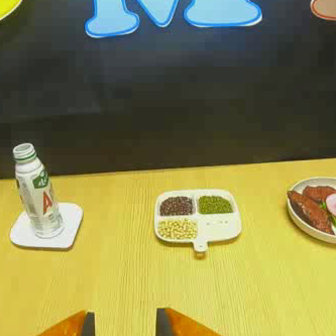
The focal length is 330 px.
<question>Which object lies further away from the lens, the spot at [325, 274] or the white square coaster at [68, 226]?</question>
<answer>the white square coaster at [68, 226]</answer>
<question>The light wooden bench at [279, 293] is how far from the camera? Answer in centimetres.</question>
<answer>47.0 centimetres</answer>
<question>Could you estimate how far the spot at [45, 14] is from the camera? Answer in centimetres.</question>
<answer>61.1 centimetres</answer>
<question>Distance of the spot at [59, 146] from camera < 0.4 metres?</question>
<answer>no</answer>
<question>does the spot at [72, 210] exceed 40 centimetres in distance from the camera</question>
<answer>yes</answer>
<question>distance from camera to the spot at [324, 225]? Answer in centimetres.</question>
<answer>57.5 centimetres</answer>
